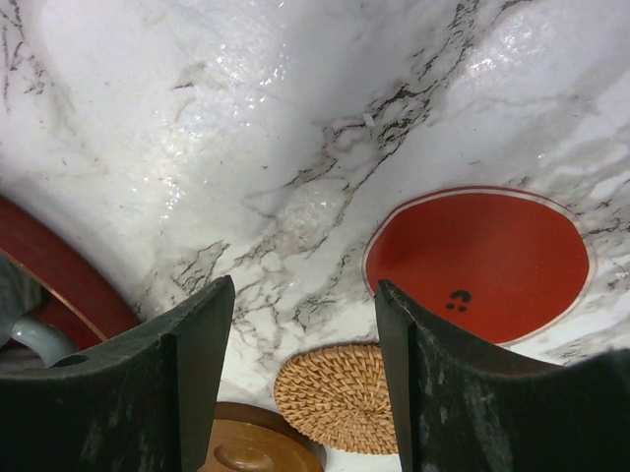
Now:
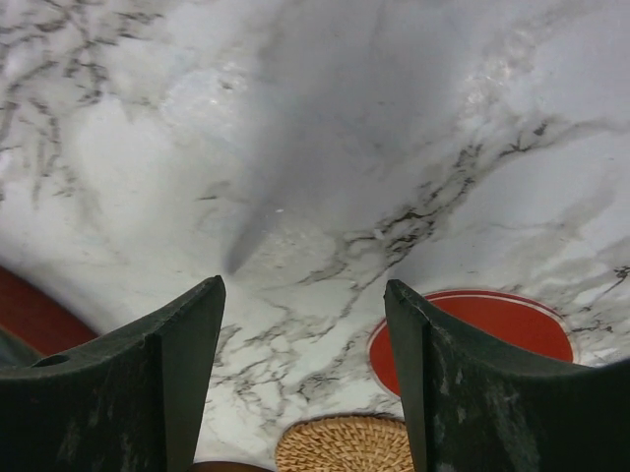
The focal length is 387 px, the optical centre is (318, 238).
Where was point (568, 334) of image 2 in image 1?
[584, 237]
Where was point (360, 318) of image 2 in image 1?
[354, 226]
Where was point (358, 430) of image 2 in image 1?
[358, 359]
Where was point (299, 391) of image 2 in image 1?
[295, 318]
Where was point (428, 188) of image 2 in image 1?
[422, 57]
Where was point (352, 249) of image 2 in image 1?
[342, 140]
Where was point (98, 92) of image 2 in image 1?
out of view
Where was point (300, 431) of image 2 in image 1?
[298, 362]
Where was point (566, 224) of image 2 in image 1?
[580, 95]
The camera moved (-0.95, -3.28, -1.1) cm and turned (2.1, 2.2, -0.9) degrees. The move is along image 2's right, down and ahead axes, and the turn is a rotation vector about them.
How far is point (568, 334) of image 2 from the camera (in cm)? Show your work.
Same point in image 1: (584, 237)
Lens distortion: small
Without the rotation = (584, 237) rotated by (-2.1, -2.2, 0.9) degrees = (563, 255)
Parallax in y = 255 - 334 = -79 px
Pixels from centre = 255 - 238 = 17 px
Depth = (focal length * move down - pixels from centre * move ahead) / parallax = (387 * (-3.28) - 17 * (-1.1)) / (-79) = (-1269.36 - (-18.7)) / (-79) = -1250.66 / (-79) = 15.8 cm
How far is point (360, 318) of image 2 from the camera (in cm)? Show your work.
Same point in image 1: (354, 226)
Lens distortion: small
Without the rotation = (354, 226) rotated by (-2.1, -2.2, 0.9) degrees = (339, 241)
Parallax in y = 241 - 318 = -77 px
Pixels from centre = 241 - 238 = 3 px
Depth = (focal length * move down - pixels from centre * move ahead) / parallax = (387 * (-3.28) - 3 * (-1.1)) / (-77) = (-1269.36 - (-3.3)) / (-77) = -1266.06 / (-77) = 16.4 cm
